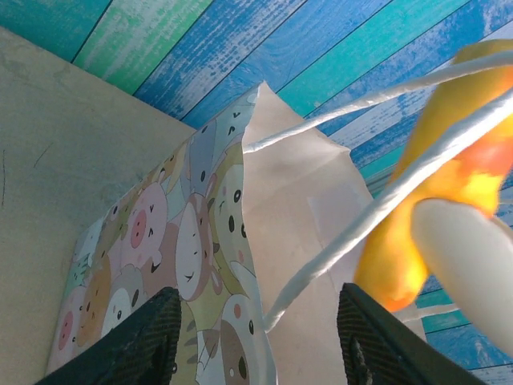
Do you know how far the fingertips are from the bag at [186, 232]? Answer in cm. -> 8.4
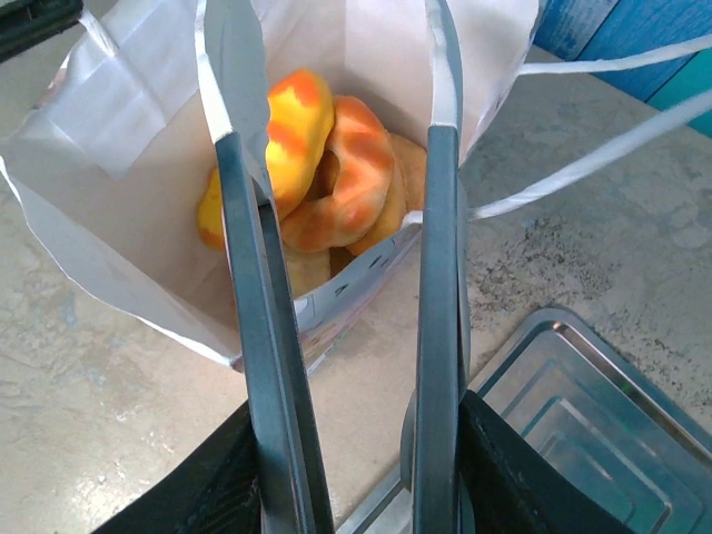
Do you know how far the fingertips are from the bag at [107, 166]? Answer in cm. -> 16.9
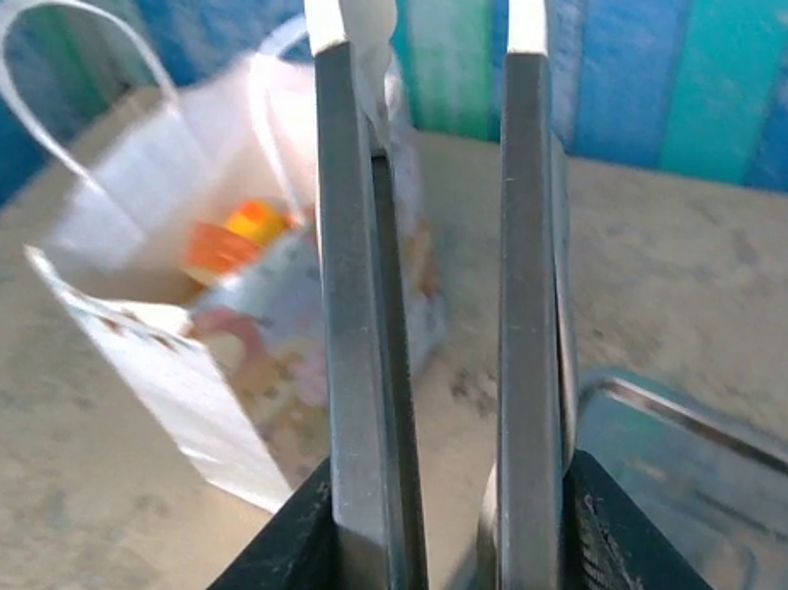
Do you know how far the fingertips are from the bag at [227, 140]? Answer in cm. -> 40.9
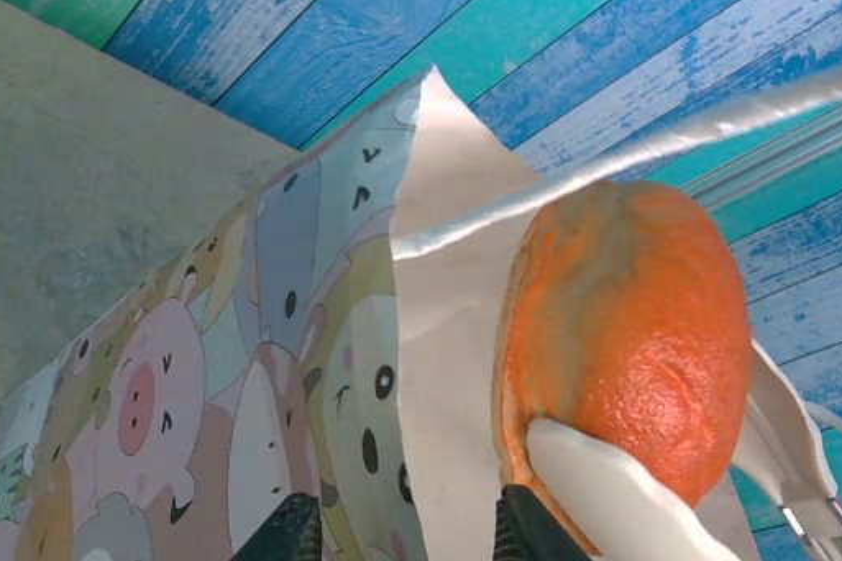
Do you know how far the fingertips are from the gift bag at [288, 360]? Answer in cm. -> 4.7
